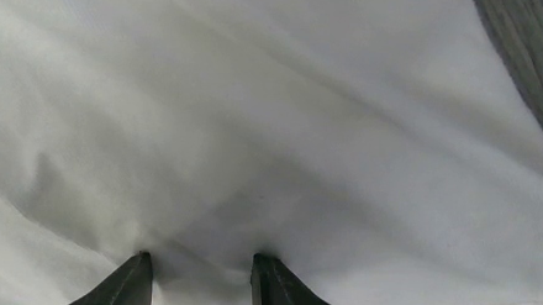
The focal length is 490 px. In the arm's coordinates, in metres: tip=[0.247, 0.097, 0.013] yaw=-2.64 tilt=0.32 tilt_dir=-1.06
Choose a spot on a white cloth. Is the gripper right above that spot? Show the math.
White cloth: pixel (58, 94)
Going straight down, the gripper lands at: (203, 269)
Error right in the image ≈ -0.036 m
Error up in the image ≈ 0.055 m
Image right, in the arm's axes = (cos(yaw), sin(yaw)) = (cos(-2.64), sin(-2.64)) = (-0.877, -0.481)
Image up, in the arm's axes = (-sin(yaw), cos(yaw)) = (0.481, -0.877)
Move = error right × image right + error up × image up = -0.036 × (-0.877, -0.481) + 0.055 × (0.481, -0.877) = (0.058, -0.031) m
Target = tip + move = (0.247, 0.097) + (0.058, -0.031) = (0.305, 0.066) m
Distance to move = √(0.058² + (-0.031)²) = 0.066 m
Lined up (within 0.02 m)? 0.066 ≥ 0.02, so no
